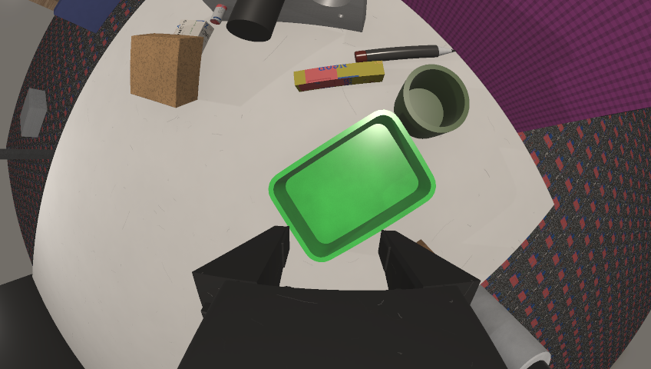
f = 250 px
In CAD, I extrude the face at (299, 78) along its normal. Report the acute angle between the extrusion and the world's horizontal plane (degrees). 90 degrees
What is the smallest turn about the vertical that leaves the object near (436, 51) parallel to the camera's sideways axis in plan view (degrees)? 9 degrees
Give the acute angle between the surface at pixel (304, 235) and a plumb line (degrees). 1 degree
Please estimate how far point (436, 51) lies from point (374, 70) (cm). 7.9 cm
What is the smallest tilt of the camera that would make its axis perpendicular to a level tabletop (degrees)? 7 degrees
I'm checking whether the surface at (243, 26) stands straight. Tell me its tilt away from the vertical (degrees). 0 degrees
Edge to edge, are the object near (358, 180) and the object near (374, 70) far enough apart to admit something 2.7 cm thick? yes
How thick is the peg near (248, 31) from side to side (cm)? 4.6 cm
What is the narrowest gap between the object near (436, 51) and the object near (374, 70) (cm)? 0.6 cm
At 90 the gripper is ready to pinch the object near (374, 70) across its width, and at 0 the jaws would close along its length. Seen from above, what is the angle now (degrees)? 9 degrees
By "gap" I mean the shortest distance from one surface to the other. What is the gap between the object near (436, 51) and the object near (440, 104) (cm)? 3.0 cm
